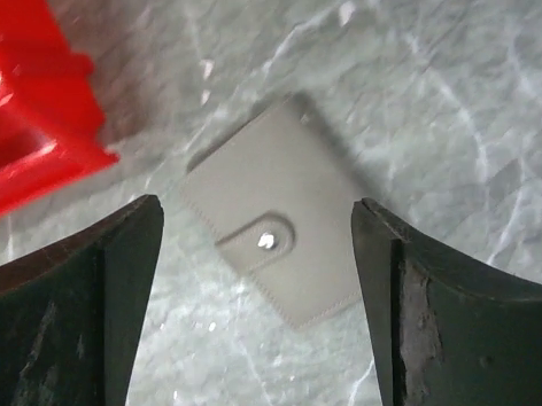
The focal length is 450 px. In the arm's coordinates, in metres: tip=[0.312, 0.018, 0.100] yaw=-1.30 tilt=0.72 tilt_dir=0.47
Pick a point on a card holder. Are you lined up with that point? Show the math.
Card holder: at (273, 194)
Spot straight below the gripper: (299, 149)
Offset right in the image ≈ -0.013 m
Offset up in the image ≈ -0.025 m
Image right, in the arm's axes = (cos(yaw), sin(yaw)) = (cos(-1.30), sin(-1.30)) = (0.267, -0.964)
Image up, in the arm's axes = (-sin(yaw), cos(yaw)) = (0.964, 0.267)
Move = offset right × image right + offset up × image up = -0.013 × (0.267, -0.964) + (-0.025) × (0.964, 0.267) = (-0.028, 0.006) m
New position = tip + move = (0.312, 0.018) + (-0.028, 0.006) = (0.284, 0.024) m
Distance to move = √((-0.028)² + 0.006²) = 0.029 m
Lined up (within 0.02 m)? 0.029 ≥ 0.02, so no
